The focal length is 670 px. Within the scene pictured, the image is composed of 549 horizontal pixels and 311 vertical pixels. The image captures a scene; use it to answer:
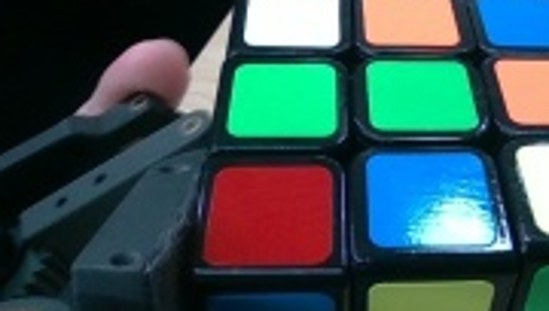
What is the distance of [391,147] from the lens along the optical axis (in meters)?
0.079

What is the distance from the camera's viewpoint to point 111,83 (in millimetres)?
168

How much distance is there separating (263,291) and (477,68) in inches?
1.68

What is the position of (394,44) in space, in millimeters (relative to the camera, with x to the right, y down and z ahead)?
(17, -15, 90)

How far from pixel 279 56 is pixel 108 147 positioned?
8.2 cm

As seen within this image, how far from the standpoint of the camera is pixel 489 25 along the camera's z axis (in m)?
0.093

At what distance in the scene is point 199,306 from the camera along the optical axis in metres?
0.073

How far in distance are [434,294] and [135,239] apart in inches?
1.25

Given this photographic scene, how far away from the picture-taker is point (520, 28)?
0.093 meters

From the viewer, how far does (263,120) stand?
3.24 inches

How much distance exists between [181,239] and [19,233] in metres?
0.094

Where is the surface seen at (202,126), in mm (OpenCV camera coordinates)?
(-15, -6, 150)

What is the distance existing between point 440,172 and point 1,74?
38.39 inches

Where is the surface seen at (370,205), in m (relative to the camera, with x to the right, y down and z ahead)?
(0.011, 0.006, 0.073)

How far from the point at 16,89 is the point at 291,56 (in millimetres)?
954

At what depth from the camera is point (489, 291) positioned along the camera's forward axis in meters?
0.070

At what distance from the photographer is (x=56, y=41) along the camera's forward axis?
990 mm

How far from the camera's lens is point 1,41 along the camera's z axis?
3.144 ft
